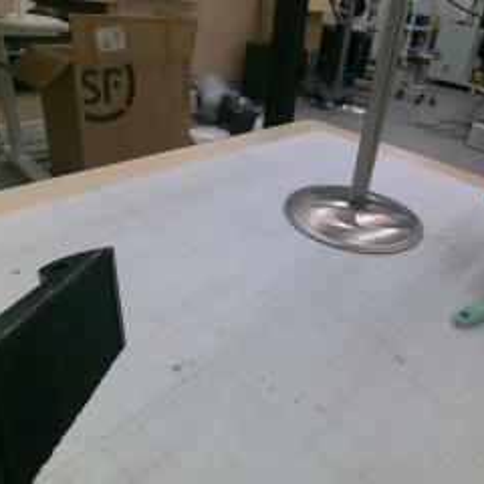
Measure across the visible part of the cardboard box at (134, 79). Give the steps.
True size ~ 57.6 cm
Edge pixels: (41, 100), (189, 68)
Apparent size = sqrt((189 - 41)**2 + (100 - 68)**2) = 151 px
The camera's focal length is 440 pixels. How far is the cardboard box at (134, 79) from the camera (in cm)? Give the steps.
Distance = focal length * true size / apparent size = 440 * 57.6 / 151 = 167.8 cm
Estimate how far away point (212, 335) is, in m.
0.295
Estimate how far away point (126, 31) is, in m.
1.537
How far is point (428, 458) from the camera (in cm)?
23.5
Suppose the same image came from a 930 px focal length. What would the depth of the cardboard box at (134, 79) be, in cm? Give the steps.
Distance = focal length * true size / apparent size = 930 * 57.6 / 151 = 354.8 cm
